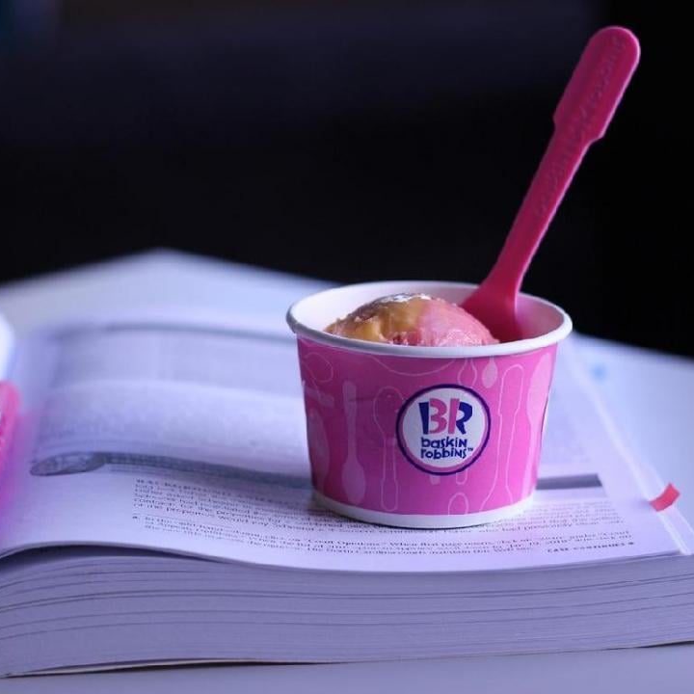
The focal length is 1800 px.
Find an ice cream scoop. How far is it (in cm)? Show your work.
Pixel: (413, 323)
Opposite edges: (328, 327), (490, 333)
Apparent size = √((490 − 328)² + (333 − 327)²) = 162 px
True size ≈ 5.1 cm
Depth = focal length × true size ÷ apparent size = 1800 × 5.1 ÷ 162 = 56.7 cm
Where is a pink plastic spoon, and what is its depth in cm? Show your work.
Pixel: (555, 173)
Opposite edges: (485, 325), (623, 29)
Apparent size = √((623 − 485)² + (325 − 29)²) = 327 px
True size ≈ 10.3 cm
Depth = focal length × true size ÷ apparent size = 1800 × 10.3 ÷ 327 = 56.7 cm
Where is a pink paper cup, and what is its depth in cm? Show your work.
Pixel: (423, 413)
Opposite edges: (305, 399), (543, 428)
Apparent size = √((543 − 305)² + (428 − 399)²) = 240 px
True size ≈ 7.3 cm
Depth = focal length × true size ÷ apparent size = 1800 × 7.3 ÷ 240 = 54.8 cm
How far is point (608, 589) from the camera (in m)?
0.528
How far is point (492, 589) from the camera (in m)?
0.527
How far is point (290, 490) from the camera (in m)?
0.587
